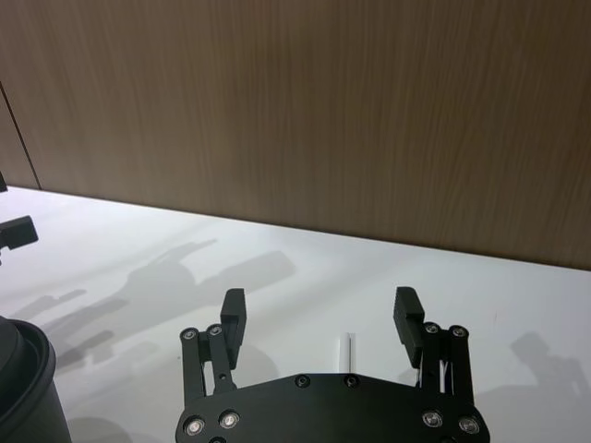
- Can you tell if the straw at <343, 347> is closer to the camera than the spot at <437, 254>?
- yes
